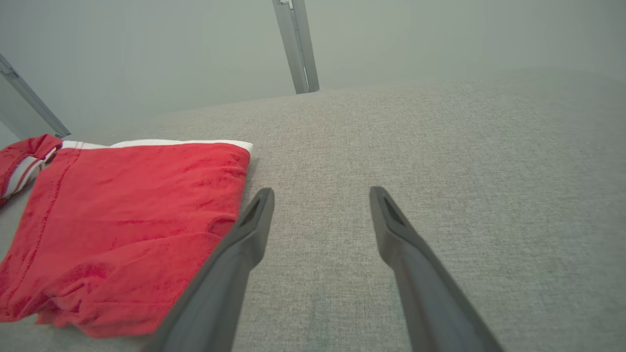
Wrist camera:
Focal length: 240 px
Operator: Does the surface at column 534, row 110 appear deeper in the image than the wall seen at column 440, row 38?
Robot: No.
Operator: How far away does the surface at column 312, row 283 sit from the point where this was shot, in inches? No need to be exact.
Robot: 6 in from the camera.
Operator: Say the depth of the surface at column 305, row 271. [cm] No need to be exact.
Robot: Roughly 16 cm from the viewpoint.
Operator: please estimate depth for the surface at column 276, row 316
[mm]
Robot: Close to 145 mm.
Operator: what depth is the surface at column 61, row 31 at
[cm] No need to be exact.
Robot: 67 cm from the camera.
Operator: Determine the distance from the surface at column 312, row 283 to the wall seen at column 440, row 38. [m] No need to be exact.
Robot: My estimate is 0.66 m.
